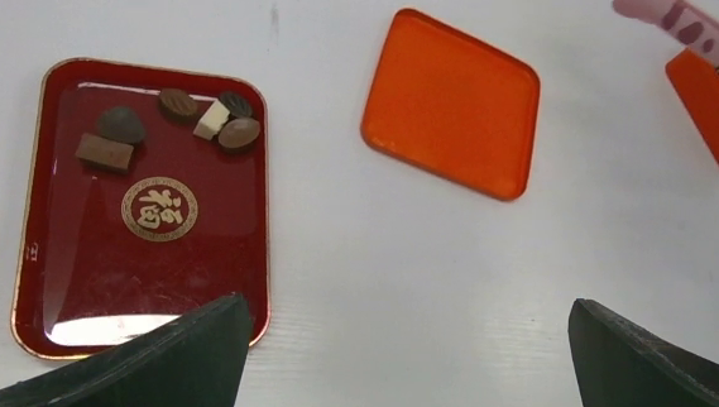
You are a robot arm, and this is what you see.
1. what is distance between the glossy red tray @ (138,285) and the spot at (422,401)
About 24.5 centimeters.
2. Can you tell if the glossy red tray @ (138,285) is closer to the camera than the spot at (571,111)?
Yep.
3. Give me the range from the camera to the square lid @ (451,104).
About 58.9 centimeters.
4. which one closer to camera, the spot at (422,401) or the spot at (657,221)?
The spot at (422,401).
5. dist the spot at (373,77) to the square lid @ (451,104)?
About 8.8 centimeters.
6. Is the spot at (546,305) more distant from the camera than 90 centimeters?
Nope.
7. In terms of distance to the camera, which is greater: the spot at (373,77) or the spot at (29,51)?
The spot at (373,77).
